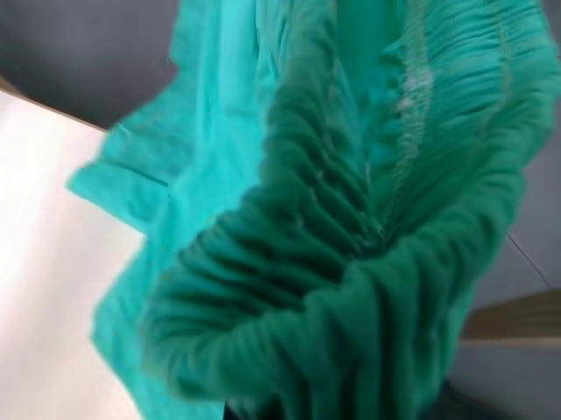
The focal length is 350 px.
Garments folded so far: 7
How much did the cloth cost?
Can't tell from the photo

between point column 233, row 227 and point column 545, row 29 which is further from camera
Point column 545, row 29

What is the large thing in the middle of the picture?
Gathered green fabric

Report the depth value at point column 47, row 254.
Approximately 33.6 centimeters

Camera distance of the bunched elastic at pixel column 350, row 245?
Approximately 8.9 centimeters

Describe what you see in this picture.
A close-up shows green fabric with a gathered, ruffled edge, with a pale surface on the left and dark grey areas behind it.

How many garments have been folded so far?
So far, 7 garments have been folded.

